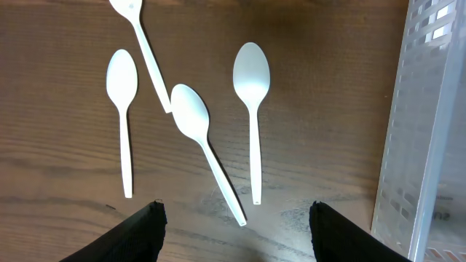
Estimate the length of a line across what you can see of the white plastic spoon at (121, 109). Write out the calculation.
True size: about 14.3 cm
Endpoints: (121, 49), (121, 175)
Apparent size = 175 - 49 = 126 px
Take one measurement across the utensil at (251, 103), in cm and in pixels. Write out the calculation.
True size: about 15.2 cm
Endpoints: (251, 42), (251, 187)
Apparent size = 187 - 42 = 145 px
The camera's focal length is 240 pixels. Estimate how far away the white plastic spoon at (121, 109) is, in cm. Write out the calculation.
Distance = focal length * true size / apparent size = 240 * 14.3 / 126 = 27.2 cm
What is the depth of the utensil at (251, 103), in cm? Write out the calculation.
Distance = focal length * true size / apparent size = 240 * 15.2 / 145 = 25.2 cm
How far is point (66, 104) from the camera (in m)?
0.277
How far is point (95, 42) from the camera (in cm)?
26.2
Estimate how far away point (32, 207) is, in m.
0.301
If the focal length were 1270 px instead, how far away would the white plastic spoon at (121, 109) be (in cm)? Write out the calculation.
Distance = focal length * true size / apparent size = 1270 * 14.3 / 126 = 144.1 cm
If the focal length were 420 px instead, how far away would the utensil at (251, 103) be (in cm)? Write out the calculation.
Distance = focal length * true size / apparent size = 420 * 15.2 / 145 = 44.0 cm
